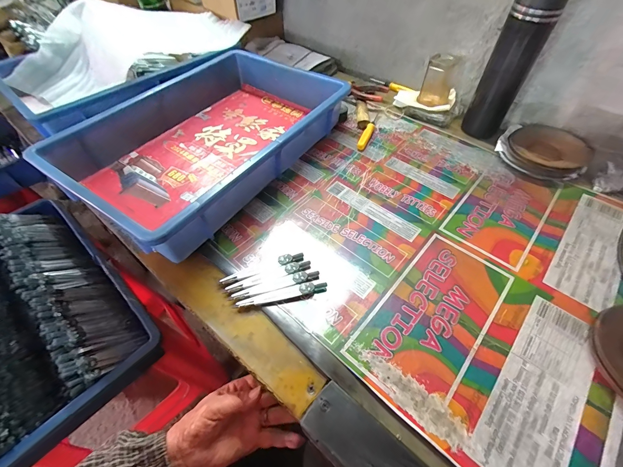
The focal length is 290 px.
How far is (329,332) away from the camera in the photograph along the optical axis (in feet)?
1.069

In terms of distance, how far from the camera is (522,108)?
1.761 ft

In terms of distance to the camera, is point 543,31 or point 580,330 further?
point 543,31

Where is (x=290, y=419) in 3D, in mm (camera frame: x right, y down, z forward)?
(-24, 213, 335)

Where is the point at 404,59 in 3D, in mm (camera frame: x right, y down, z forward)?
(196, -365, 614)

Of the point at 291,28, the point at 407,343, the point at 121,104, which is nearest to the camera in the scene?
the point at 407,343

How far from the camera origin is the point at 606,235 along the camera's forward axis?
16.09 inches

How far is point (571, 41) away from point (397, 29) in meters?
0.291

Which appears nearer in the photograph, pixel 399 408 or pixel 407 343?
pixel 399 408

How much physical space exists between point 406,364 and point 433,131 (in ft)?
1.465

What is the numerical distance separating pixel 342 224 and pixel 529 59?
391mm

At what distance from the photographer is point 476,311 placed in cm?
34.3

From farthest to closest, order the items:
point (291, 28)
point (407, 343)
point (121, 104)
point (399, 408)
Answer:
1. point (291, 28)
2. point (121, 104)
3. point (407, 343)
4. point (399, 408)

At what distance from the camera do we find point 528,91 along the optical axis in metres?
0.518

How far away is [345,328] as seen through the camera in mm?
329

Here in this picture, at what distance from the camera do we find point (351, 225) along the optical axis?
1.394 feet

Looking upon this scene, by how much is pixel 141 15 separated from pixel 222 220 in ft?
2.171

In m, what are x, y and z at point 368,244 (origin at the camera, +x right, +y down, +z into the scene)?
(0.079, 0.016, 0.404)

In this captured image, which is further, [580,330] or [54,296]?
[54,296]

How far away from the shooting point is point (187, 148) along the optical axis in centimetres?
52.2

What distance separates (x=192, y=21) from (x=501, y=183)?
34.33 inches

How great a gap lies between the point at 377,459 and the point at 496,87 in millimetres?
565

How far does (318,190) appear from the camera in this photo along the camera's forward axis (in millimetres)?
468
